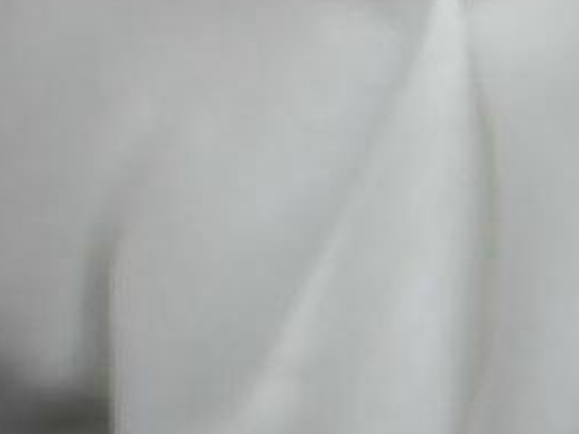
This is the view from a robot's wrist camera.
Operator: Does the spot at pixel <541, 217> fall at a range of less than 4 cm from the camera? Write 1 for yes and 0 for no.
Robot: 0
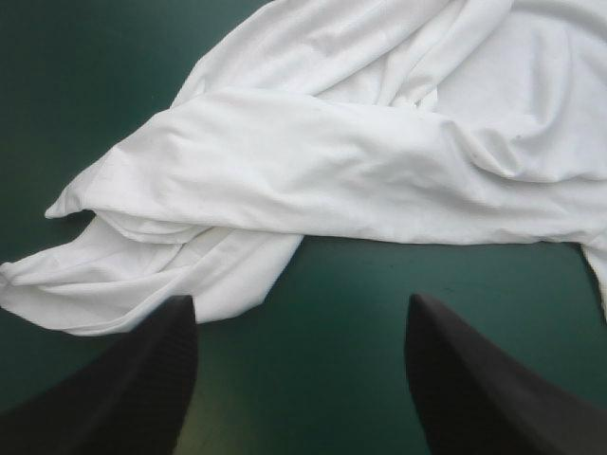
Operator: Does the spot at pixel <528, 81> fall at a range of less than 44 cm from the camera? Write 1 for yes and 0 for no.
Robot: 1
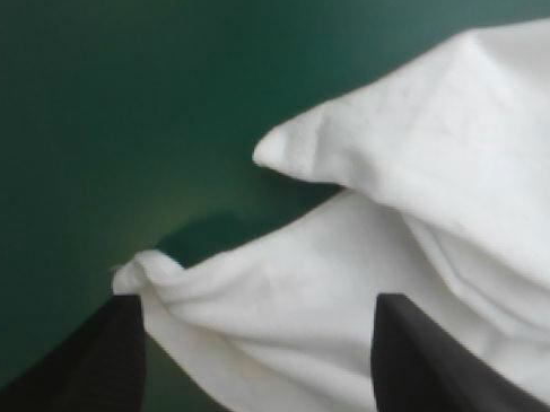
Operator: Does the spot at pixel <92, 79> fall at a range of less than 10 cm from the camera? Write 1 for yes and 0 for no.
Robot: 0
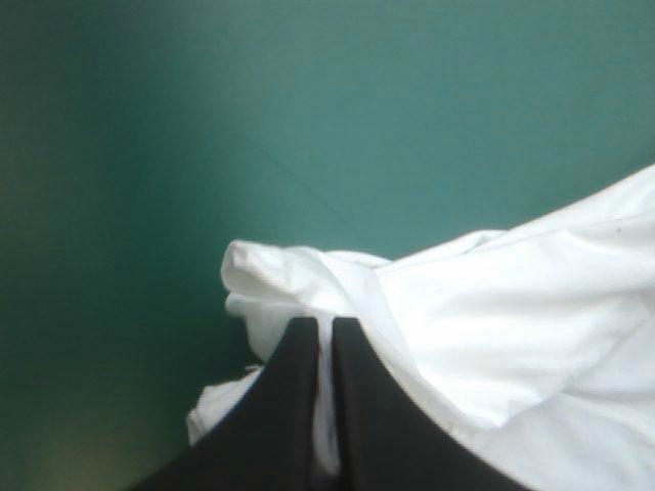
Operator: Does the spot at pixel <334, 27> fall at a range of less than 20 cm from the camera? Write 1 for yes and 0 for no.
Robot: 0
